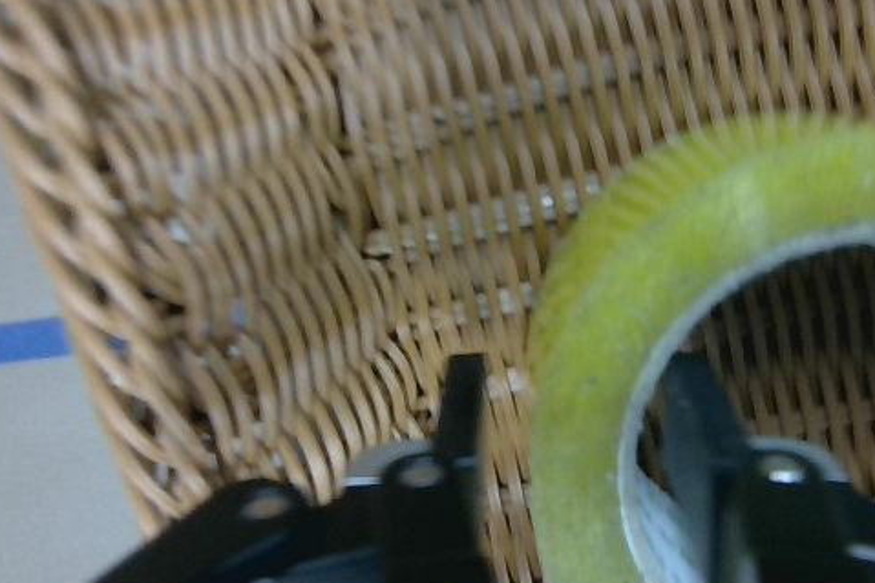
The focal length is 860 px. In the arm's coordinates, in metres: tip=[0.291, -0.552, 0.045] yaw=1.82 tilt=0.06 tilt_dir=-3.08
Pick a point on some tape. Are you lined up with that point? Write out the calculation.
Tape: at (793, 192)
Going straight down, the gripper lands at: (578, 405)
Error right in the picture ≈ 0.032 m
Error up in the picture ≈ 0.042 m
Picture right, in the arm's axes = (cos(yaw), sin(yaw)) = (cos(1.82), sin(1.82)) = (-0.247, 0.969)
Picture up, in the arm's axes = (-sin(yaw), cos(yaw)) = (-0.969, -0.247)
Move = error right · picture right + error up · picture up = 0.032 · (-0.247, 0.969) + 0.042 · (-0.969, -0.247) = (-0.049, 0.021) m
Target = tip + move = (0.291, -0.552) + (-0.049, 0.021) = (0.242, -0.531) m
Length of the move = √((-0.049)² + 0.021²) = 0.053 m
Lined up (within 0.02 m)? 0.053 ≥ 0.02, so no
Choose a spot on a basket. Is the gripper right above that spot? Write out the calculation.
Basket: at (284, 35)
Going straight down, the gripper lands at: (578, 405)
Error right in the picture ≈ -0.061 m
Error up in the picture ≈ 0.070 m
Picture right, in the arm's axes = (cos(yaw), sin(yaw)) = (cos(1.82), sin(1.82)) = (-0.247, 0.969)
Picture up, in the arm's axes = (-sin(yaw), cos(yaw)) = (-0.969, -0.247)
Move = error right · picture right + error up · picture up = -0.061 · (-0.247, 0.969) + 0.070 · (-0.969, -0.247) = (-0.053, -0.076) m
Target = tip + move = (0.291, -0.552) + (-0.053, -0.076) = (0.238, -0.628) m
Length of the move = √((-0.053)² + (-0.076)²) = 0.093 m
Lined up (within 0.02 m)? 0.093 ≥ 0.02, so no
